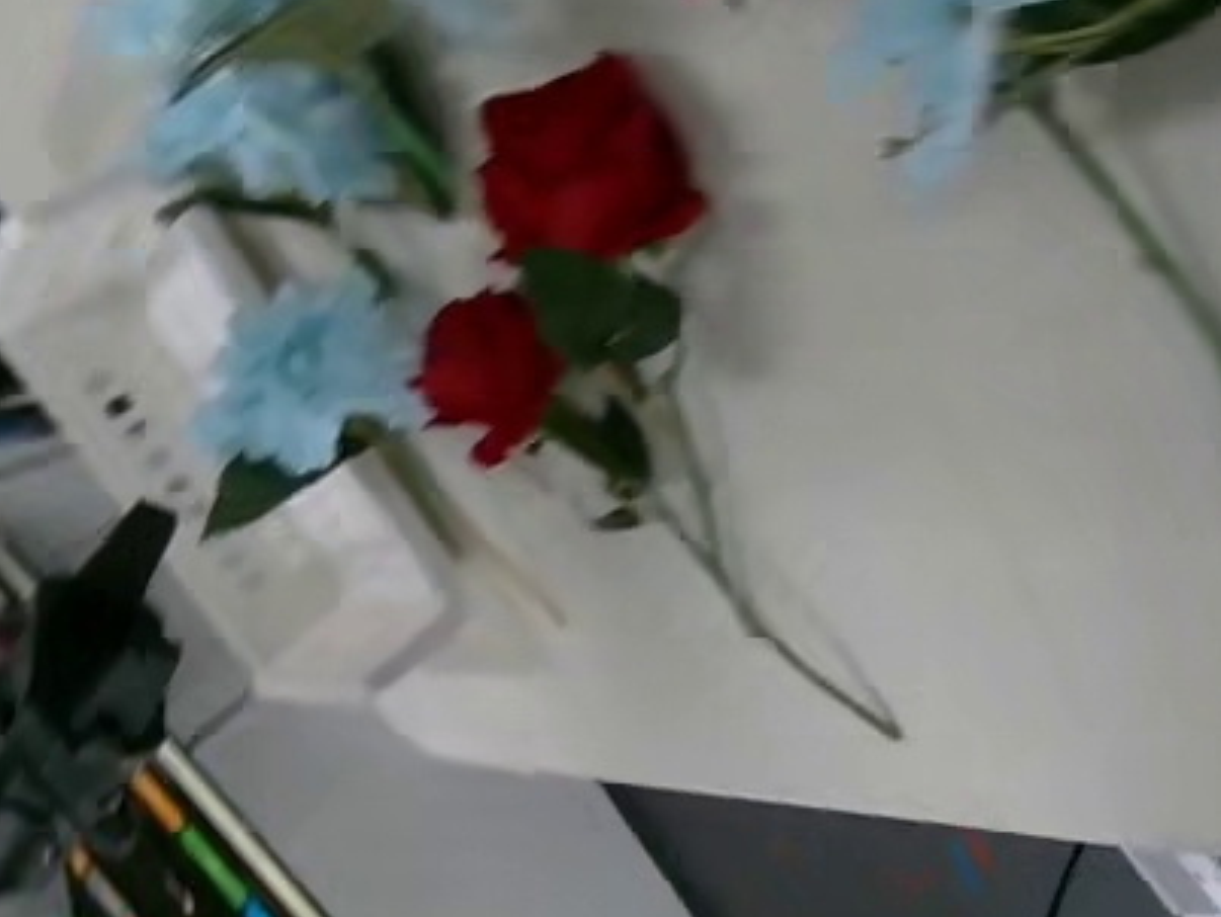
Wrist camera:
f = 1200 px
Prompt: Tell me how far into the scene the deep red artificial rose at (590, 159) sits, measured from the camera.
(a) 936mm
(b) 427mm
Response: b

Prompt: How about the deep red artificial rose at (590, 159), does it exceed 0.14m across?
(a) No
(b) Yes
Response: a

